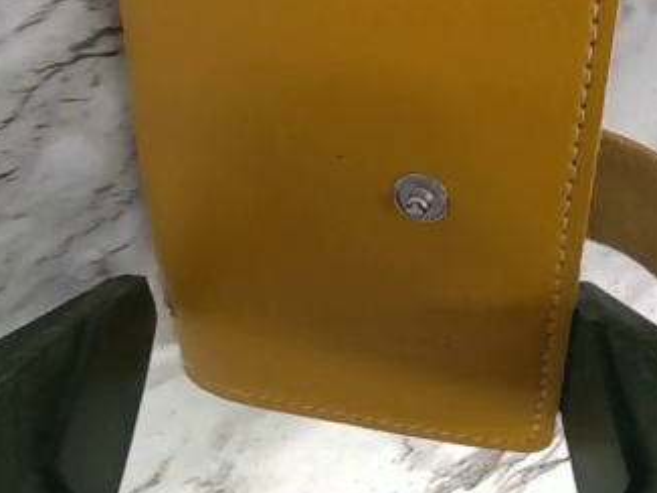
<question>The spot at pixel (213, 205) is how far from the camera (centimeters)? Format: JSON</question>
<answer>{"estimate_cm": 13.6}</answer>
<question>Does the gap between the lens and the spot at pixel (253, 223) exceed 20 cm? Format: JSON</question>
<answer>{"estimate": false}</answer>
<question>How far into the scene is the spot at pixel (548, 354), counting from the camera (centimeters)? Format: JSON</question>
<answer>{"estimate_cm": 13.1}</answer>
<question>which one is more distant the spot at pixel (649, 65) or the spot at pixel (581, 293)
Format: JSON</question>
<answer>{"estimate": "spot at pixel (649, 65)"}</answer>
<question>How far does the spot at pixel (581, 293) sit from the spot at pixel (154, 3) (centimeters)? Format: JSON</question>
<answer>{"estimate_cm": 8.2}</answer>
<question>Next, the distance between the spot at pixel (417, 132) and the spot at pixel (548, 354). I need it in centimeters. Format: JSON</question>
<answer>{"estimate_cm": 4.5}</answer>
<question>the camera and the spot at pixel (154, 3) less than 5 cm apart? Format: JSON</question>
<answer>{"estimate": false}</answer>
